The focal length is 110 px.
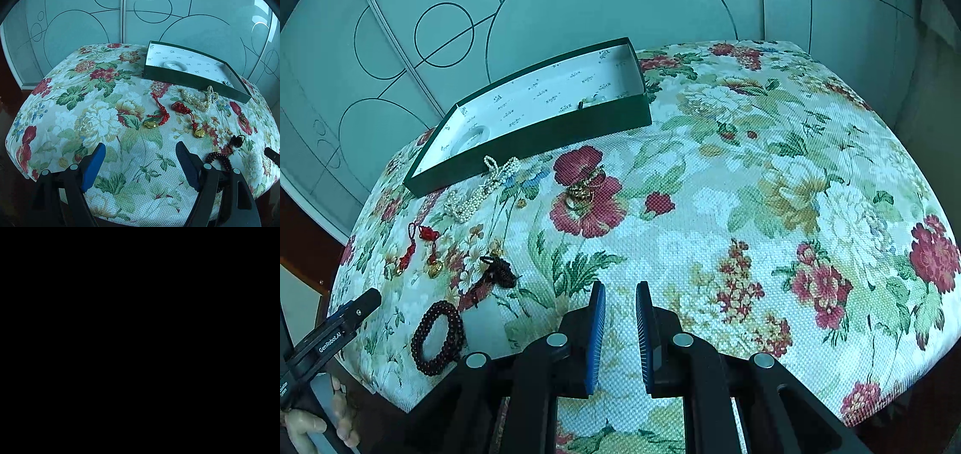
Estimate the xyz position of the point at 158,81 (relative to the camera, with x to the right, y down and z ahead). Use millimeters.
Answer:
(42, -72, 239)

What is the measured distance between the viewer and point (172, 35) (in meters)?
0.368

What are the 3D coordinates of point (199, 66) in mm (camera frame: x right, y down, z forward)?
(201, -158, 314)

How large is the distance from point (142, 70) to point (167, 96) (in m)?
0.105

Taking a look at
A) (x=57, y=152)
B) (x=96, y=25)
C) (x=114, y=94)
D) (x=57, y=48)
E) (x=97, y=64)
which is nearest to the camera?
(x=57, y=152)

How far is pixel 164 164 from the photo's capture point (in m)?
0.134

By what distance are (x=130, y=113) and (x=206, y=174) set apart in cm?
14.3

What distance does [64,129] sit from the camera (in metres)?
0.154

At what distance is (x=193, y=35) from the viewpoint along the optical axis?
343 millimetres

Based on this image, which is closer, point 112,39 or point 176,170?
point 176,170

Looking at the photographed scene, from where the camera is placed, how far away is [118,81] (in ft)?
0.762

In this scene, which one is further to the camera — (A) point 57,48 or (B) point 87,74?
(A) point 57,48

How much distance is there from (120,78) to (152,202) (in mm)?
237

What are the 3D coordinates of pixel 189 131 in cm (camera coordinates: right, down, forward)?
(8.0, 3.0, 16.6)

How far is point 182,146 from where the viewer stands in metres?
0.098

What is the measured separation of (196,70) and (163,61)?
10.5 centimetres

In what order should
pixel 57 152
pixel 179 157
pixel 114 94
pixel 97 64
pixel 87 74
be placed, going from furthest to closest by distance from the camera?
pixel 97 64 > pixel 87 74 > pixel 114 94 > pixel 57 152 > pixel 179 157

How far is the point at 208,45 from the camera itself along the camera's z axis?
35.3cm

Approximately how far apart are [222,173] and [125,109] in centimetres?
16.3

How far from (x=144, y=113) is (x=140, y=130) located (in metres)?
0.032

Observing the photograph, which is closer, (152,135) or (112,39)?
(152,135)

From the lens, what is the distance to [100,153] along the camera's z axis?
9.7 cm

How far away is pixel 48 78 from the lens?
0.797 feet
